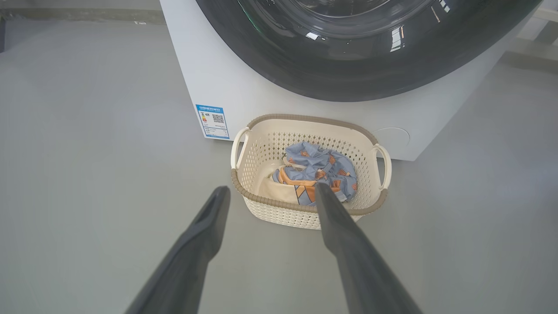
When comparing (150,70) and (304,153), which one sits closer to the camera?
(304,153)

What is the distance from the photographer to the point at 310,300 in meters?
0.37

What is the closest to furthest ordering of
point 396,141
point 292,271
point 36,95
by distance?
point 292,271 < point 396,141 < point 36,95

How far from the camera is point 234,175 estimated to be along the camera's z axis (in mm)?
368

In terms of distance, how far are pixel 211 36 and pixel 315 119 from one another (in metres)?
0.25

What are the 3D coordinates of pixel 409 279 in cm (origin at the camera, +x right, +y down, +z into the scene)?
(24.7, 23.6, 39.8)

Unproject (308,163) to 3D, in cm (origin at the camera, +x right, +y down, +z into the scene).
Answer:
(6.4, 2.2, 45.9)

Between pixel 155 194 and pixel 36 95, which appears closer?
pixel 155 194

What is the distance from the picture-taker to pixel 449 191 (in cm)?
52.1

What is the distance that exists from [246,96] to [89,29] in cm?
106.9

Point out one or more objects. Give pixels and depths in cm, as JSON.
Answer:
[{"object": "white boxy washing machine", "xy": [209, 74], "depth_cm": 41.9}]

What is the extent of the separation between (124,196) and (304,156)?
418 millimetres

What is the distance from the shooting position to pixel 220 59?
1.287 feet

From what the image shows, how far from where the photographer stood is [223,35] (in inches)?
13.03

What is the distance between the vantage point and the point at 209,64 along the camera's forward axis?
1.320 feet

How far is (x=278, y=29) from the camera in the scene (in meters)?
0.33

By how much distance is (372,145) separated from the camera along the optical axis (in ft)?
1.43

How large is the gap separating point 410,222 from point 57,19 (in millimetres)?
1707
